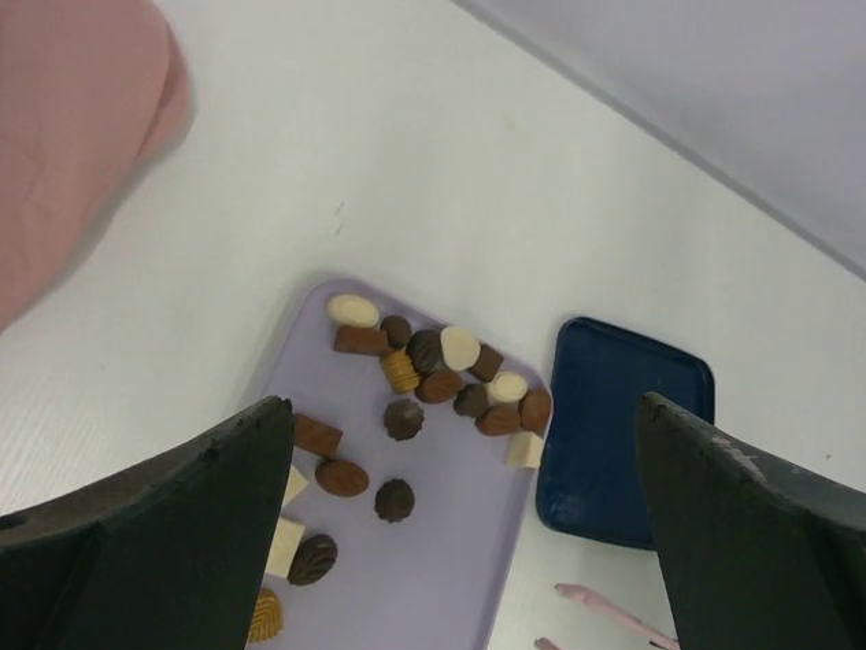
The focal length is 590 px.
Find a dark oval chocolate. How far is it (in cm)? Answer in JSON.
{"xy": [317, 554], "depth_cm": 38.0}
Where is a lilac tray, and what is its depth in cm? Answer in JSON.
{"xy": [402, 604], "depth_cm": 41.2}
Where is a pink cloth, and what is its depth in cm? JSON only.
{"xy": [34, 88], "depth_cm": 32.5}
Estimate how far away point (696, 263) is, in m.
0.619
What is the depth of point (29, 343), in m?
0.343
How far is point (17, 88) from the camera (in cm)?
32.1
